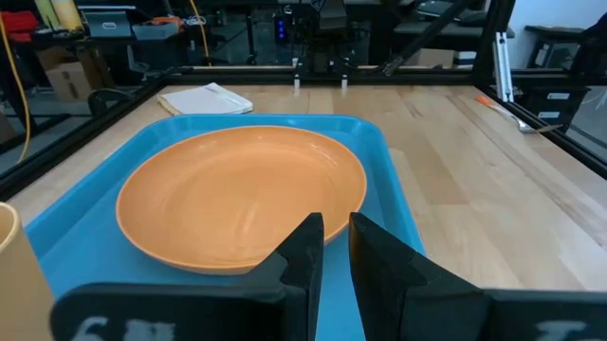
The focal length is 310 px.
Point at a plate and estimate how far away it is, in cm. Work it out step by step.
Pixel: (215, 199)
Edges: (127, 238), (355, 155)
Span in pixels = sqrt((355 - 127)^2 + (238 - 155)^2) = 243 px
Real span ≈ 24.5 cm
Distance = focal length * real span / span in pixels = 310 * 24.5 / 243 = 31.3 cm
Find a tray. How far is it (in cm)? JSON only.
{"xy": [82, 249], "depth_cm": 28.5}
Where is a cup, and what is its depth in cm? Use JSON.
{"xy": [26, 297], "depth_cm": 15.7}
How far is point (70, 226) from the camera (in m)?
0.31
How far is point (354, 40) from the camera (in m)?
0.73
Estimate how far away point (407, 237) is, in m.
0.27
